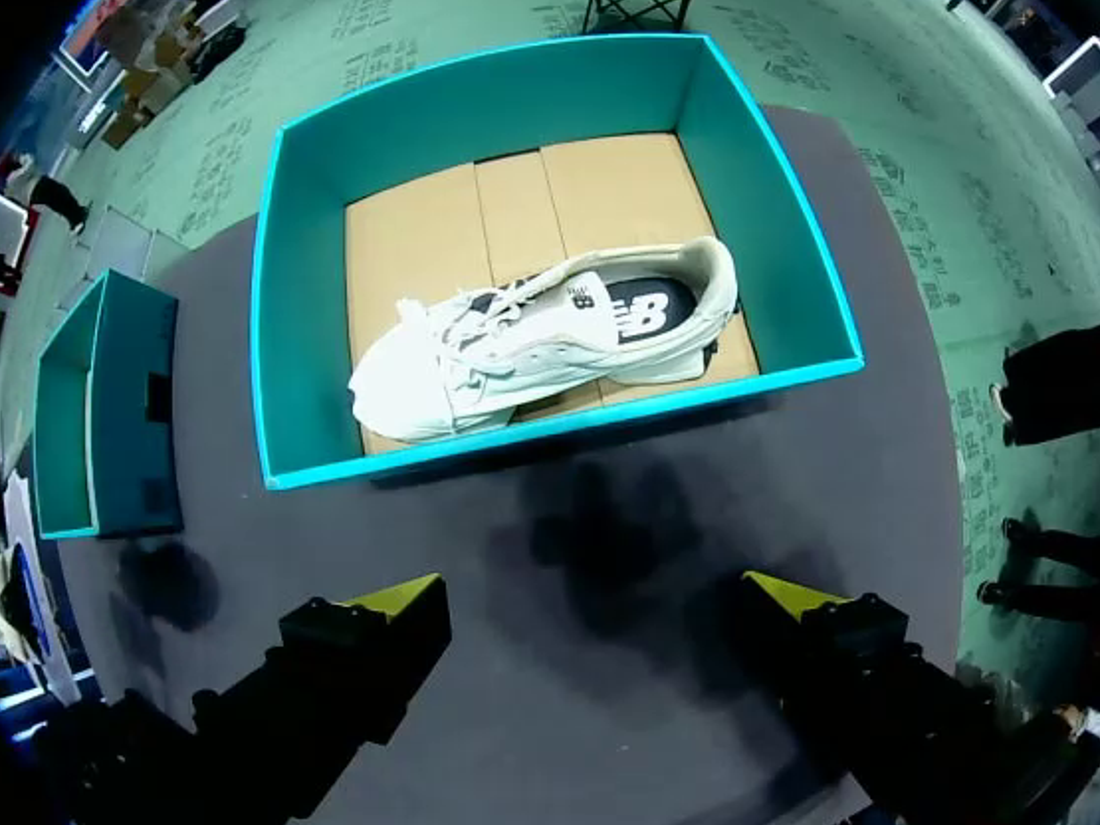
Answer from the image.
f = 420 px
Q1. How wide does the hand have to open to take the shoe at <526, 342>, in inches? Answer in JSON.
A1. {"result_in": 3}

